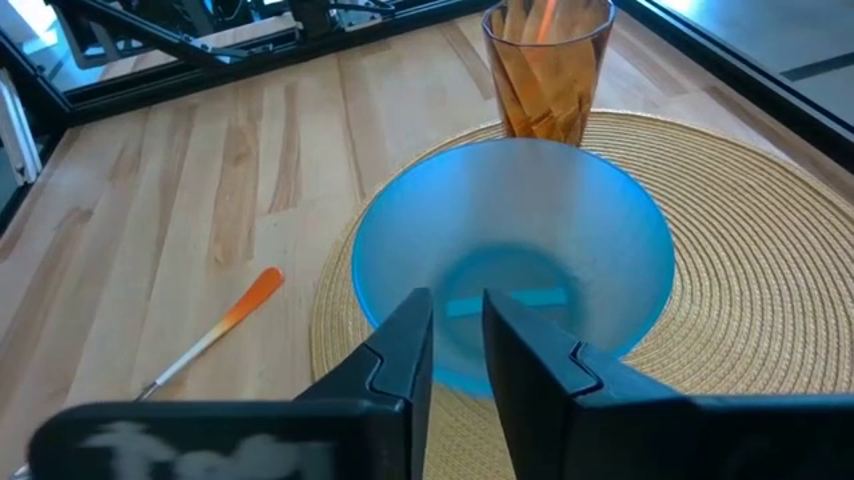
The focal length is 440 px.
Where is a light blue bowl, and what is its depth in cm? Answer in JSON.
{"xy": [514, 215], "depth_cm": 31.4}
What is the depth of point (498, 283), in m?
0.30
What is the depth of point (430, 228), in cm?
30.2
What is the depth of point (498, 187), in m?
0.31
